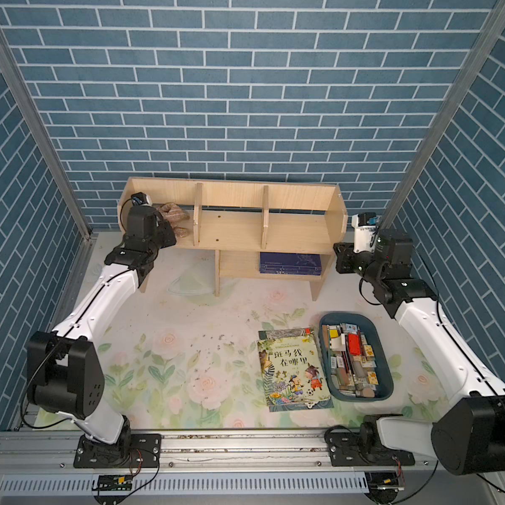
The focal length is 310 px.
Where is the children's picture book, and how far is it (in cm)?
(296, 380), 85.3 cm
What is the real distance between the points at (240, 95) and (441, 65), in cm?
53.2
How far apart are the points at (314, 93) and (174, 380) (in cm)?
89.3
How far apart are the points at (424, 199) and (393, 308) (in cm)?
63.5
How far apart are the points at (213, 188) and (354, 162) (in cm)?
51.6
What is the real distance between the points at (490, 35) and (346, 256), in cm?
64.4
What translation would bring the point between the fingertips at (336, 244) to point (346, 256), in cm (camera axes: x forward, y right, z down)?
-10.1, -1.5, 3.4
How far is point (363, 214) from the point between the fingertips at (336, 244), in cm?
13.5
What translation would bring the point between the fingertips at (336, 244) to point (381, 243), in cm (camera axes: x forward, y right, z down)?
-20.0, 1.5, 0.6
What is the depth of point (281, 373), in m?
0.866
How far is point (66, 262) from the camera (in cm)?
112.8
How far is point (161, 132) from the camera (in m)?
0.951
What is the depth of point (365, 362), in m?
0.868
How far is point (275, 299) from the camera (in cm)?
103.5
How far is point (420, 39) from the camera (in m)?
0.773
